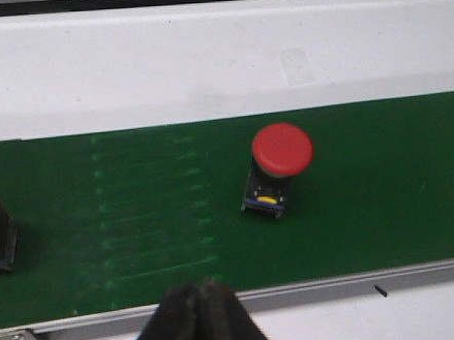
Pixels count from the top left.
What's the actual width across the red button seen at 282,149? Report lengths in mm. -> 39 millimetres.
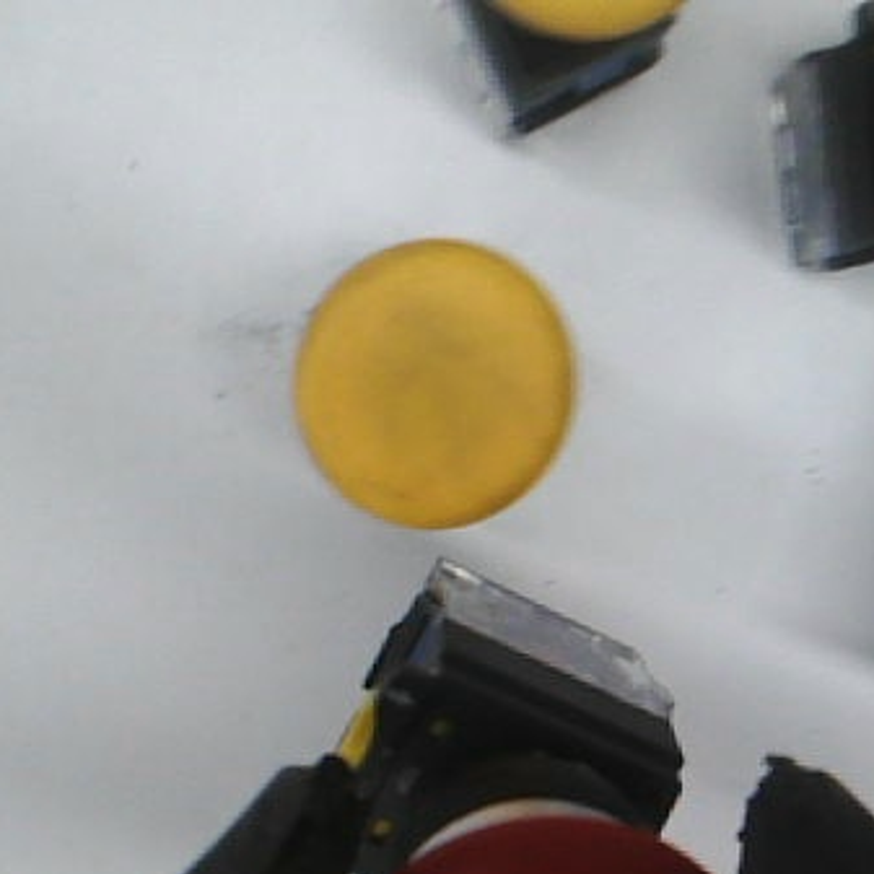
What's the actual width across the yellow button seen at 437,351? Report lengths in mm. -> 36 millimetres.
